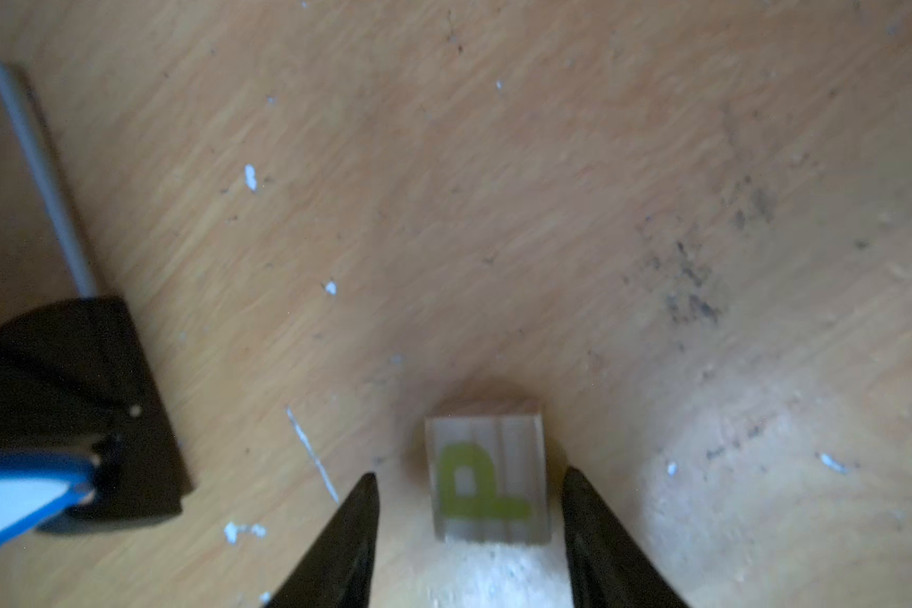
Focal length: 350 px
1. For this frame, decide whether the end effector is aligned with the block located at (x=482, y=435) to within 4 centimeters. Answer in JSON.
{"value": true}
